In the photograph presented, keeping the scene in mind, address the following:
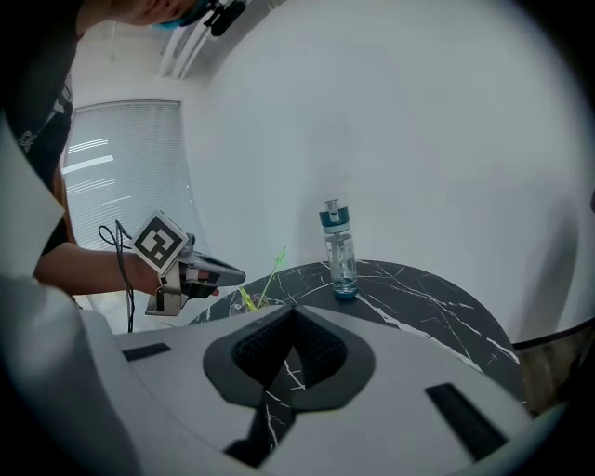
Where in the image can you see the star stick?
(272, 272)

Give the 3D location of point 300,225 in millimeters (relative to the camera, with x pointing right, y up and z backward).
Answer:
(22, 61, -754)

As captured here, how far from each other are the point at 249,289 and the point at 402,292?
1.733ft

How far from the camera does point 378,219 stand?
550mm

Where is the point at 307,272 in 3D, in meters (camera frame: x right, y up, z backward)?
(0.044, -0.148, -0.561)

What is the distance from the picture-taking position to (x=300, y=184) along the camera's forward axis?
2.248 feet

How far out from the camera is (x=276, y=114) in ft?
2.035

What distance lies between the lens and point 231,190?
2.937ft

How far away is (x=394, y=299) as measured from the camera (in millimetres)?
296

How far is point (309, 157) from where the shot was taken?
2.048 feet

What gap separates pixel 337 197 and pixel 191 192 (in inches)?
47.91

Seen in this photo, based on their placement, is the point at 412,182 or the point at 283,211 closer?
the point at 412,182

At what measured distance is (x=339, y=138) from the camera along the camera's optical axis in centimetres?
53.2

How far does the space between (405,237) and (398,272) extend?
0.211 m

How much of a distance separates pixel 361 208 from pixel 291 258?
48.6cm

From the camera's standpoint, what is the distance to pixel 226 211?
38.18 inches

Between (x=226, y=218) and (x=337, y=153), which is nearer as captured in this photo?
(x=337, y=153)

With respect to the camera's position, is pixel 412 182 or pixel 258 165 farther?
pixel 258 165
